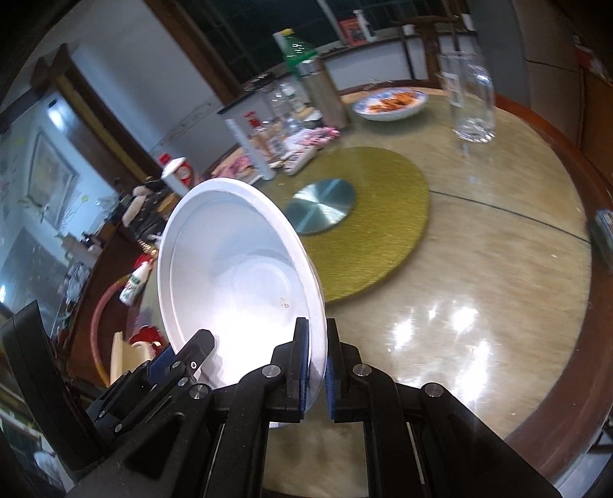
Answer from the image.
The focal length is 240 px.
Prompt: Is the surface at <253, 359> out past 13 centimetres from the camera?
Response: yes

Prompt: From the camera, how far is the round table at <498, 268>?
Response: 20.8 centimetres

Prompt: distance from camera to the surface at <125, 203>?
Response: 122.3 centimetres

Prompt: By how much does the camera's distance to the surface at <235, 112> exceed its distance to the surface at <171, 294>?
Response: 120.7 centimetres

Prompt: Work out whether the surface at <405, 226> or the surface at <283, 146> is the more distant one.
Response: the surface at <283, 146>

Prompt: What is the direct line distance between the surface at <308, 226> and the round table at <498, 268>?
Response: 26.1 centimetres

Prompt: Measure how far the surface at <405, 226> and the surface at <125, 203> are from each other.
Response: 174.4 centimetres

